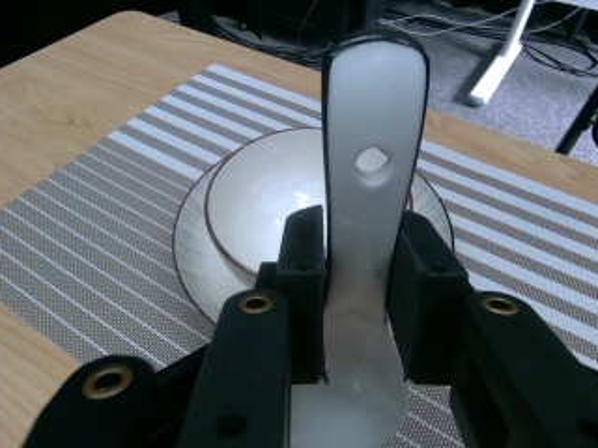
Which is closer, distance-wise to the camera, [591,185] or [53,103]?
[591,185]

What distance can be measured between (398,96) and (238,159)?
0.184m

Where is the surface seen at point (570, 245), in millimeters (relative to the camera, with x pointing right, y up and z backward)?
(201, -16, -291)

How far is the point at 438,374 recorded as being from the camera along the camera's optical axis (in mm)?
81

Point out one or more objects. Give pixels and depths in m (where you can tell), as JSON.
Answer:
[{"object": "bowl", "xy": [268, 198], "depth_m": 0.266}, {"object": "white spoon", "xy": [370, 157]}]

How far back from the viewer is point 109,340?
0.831 ft

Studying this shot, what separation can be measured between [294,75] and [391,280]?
1.275ft

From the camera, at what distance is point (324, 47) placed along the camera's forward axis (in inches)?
61.14

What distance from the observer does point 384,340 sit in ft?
0.320

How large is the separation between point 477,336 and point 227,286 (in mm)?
211

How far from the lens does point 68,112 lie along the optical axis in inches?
15.76

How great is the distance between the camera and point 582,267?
279 mm

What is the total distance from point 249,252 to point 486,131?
0.869 feet

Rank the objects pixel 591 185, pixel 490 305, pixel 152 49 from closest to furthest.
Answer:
pixel 490 305, pixel 591 185, pixel 152 49

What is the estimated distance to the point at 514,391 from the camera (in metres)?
0.053

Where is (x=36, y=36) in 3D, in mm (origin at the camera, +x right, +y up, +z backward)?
(-661, 474, -1041)

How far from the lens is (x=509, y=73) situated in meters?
1.513

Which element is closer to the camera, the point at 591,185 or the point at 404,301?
the point at 404,301
